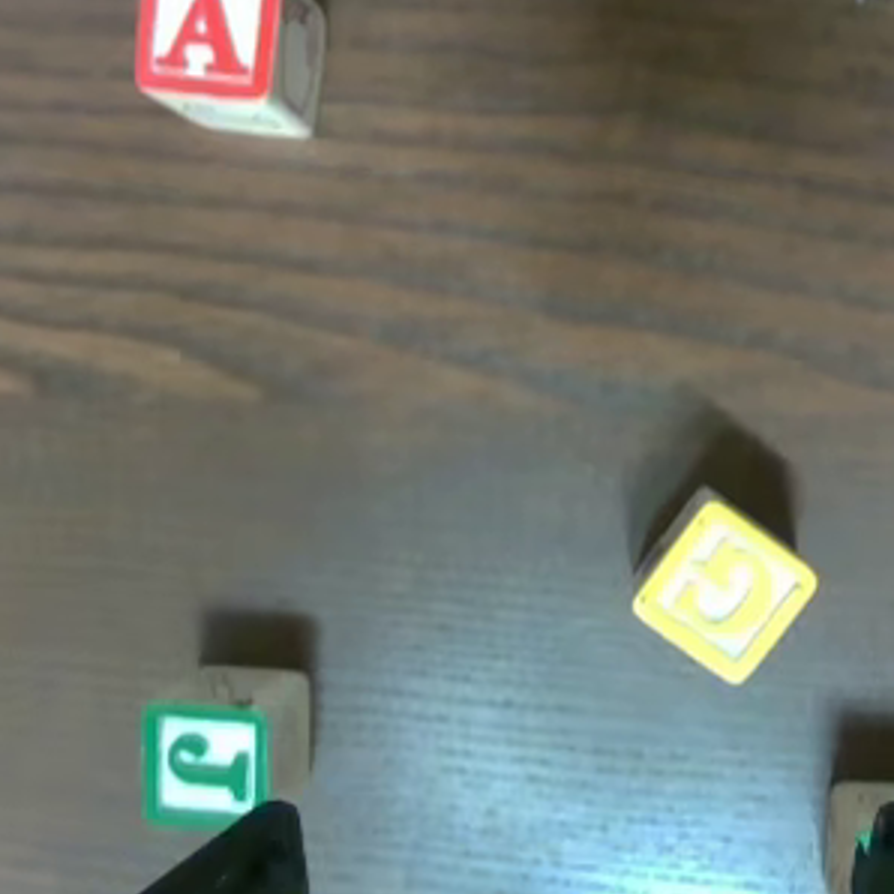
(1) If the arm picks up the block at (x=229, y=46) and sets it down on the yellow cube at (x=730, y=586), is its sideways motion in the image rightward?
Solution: yes
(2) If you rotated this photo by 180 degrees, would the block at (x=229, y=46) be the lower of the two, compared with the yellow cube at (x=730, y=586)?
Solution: yes
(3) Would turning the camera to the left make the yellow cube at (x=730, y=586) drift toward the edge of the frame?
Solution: yes
